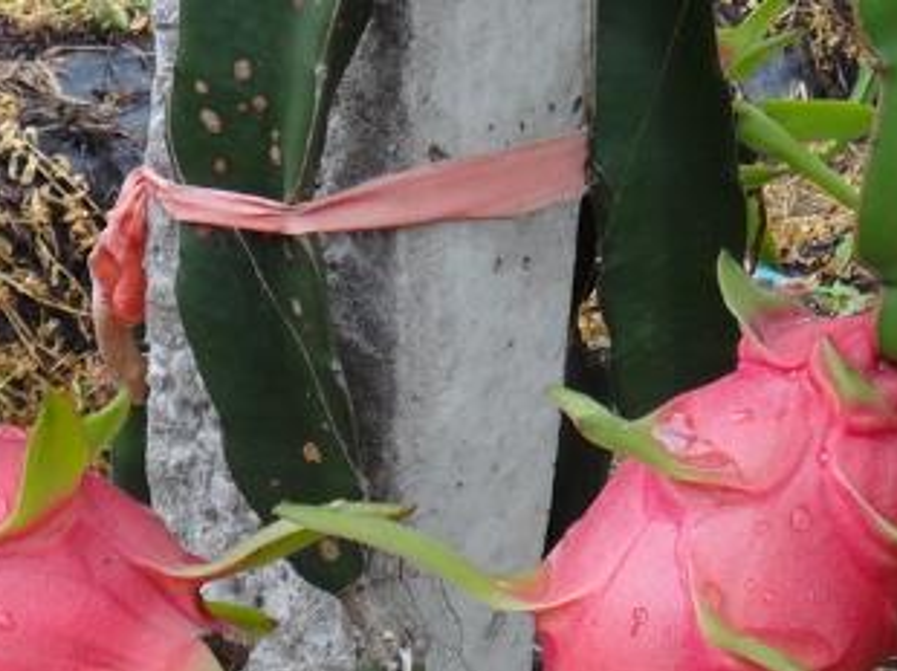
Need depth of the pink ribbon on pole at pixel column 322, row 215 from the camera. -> approximately 651 millimeters
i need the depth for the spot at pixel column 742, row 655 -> approximately 562 millimeters
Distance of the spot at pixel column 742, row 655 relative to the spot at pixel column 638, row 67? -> approximately 169 millimeters
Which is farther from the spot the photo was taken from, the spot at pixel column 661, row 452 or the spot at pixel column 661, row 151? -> the spot at pixel column 661, row 151
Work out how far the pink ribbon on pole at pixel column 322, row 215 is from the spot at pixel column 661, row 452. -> approximately 125 millimeters
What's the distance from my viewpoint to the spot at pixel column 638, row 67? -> approximately 658 millimeters
